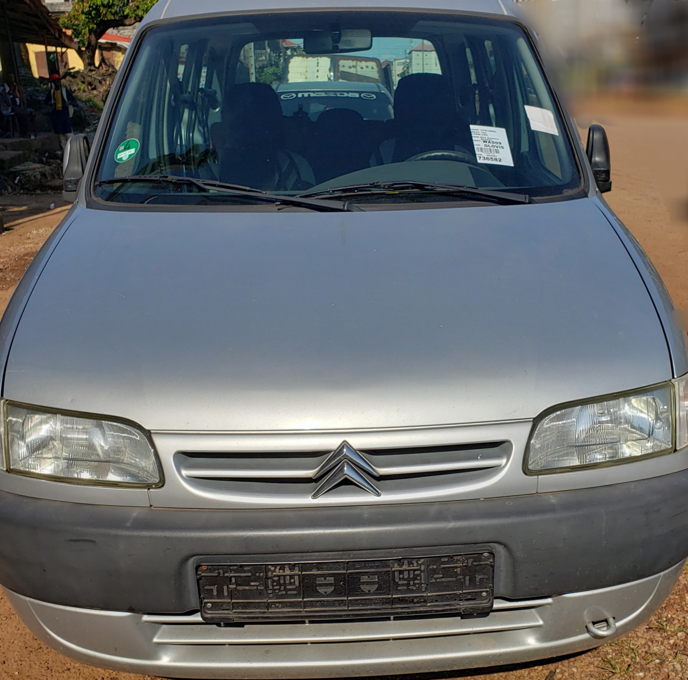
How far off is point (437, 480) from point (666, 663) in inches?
41.0

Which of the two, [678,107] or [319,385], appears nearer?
[319,385]

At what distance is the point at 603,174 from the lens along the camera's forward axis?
2992mm

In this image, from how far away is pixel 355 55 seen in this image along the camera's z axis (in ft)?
10.8

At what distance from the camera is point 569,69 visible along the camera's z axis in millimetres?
3336

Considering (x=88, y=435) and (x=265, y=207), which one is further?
(x=265, y=207)

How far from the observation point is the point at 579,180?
2.72 metres

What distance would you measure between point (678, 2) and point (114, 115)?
5.89 metres

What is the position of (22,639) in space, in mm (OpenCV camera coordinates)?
(-1010, 940, 2469)

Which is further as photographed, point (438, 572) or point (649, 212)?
point (649, 212)

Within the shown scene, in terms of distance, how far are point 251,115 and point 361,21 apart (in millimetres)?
569

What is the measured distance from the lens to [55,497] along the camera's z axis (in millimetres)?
1842

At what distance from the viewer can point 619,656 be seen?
2314mm

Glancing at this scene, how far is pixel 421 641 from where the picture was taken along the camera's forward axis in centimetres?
187

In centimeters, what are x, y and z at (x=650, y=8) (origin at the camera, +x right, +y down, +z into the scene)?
(266, -288, 682)

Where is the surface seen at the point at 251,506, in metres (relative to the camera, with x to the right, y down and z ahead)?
(-0.21, 0.38, 1.77)

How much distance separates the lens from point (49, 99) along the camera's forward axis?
1869 cm

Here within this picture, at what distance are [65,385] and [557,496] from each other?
1.17 metres

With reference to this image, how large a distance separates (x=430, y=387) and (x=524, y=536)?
1.30ft

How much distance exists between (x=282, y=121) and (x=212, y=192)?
0.44 meters

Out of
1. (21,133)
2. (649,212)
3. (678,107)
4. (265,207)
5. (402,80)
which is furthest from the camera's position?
(21,133)

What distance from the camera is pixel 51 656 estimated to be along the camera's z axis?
2.40m

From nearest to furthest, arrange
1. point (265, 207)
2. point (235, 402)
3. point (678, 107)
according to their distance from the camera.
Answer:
point (235, 402) < point (265, 207) < point (678, 107)
